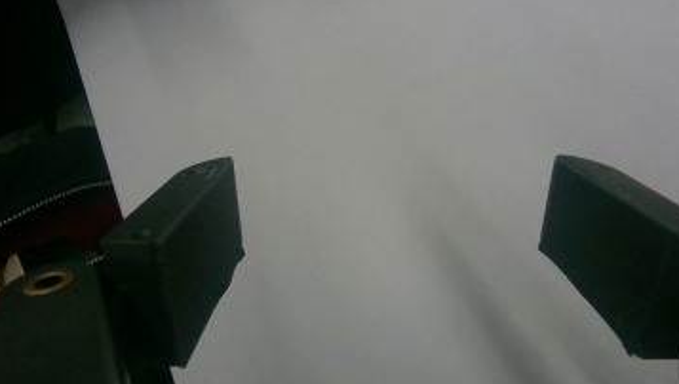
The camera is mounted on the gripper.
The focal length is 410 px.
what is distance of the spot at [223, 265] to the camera 9.2 centimetres
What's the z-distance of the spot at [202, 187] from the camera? 8.7 centimetres
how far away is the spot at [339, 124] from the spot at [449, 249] 8.7 centimetres
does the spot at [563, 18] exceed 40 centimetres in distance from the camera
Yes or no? No
